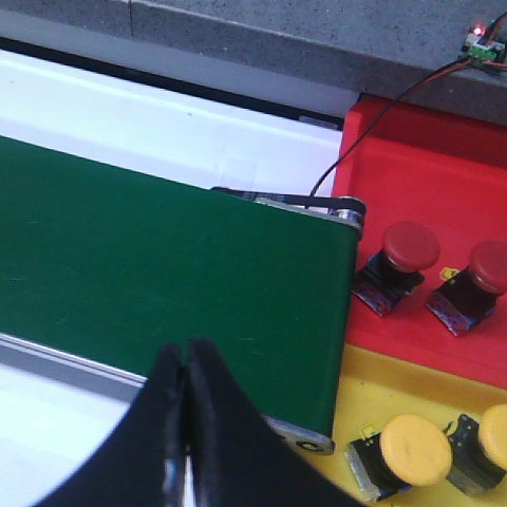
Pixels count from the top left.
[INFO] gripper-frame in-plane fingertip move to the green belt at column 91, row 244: Left by 3in, down by 2in.
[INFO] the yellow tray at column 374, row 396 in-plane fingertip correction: Right by 5in, down by 6in.
